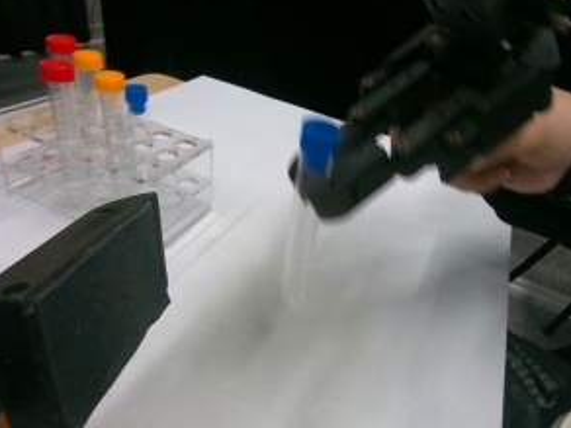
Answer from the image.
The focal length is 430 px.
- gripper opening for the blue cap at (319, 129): 15 mm
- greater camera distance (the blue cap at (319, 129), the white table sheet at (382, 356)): The white table sheet
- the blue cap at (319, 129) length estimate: 23 mm
